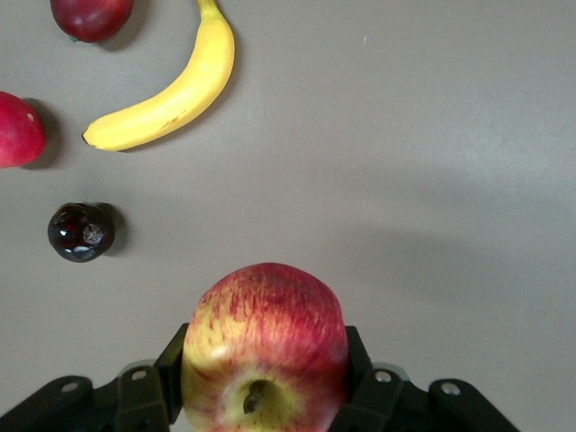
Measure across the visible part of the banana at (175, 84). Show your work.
Real span ≈ 16.2 cm
Edges: (120, 149), (228, 23)
Span in the image = √((228 - 120)² + (149 - 23)²) = 166 px
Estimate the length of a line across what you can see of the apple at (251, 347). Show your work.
Real span ≈ 6.0 cm
Edges: (184, 347), (347, 347)
Span in the image = 347 - 184 = 163 px
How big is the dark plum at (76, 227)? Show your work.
Real span ≈ 6.1 cm
Edges: (58, 209), (103, 253)
Span in the image = √((103 - 58)² + (253 - 209)²) = 63 px
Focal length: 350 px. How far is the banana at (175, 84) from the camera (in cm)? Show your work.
Distance = focal length · real span / span in the image = 350 · 16.2 / 166 = 34.2 cm
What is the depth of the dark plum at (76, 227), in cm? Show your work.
Distance = focal length · real span / span in the image = 350 · 6.1 / 63 = 33.9 cm
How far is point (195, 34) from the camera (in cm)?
34.7
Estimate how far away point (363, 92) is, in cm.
35.2
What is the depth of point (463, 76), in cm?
34.5
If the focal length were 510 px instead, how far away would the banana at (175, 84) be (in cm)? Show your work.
Distance = focal length · real span / span in the image = 510 · 16.2 / 166 = 49.8 cm
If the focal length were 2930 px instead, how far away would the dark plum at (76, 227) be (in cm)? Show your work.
Distance = focal length · real span / span in the image = 2930 · 6.1 / 63 = 283.7 cm
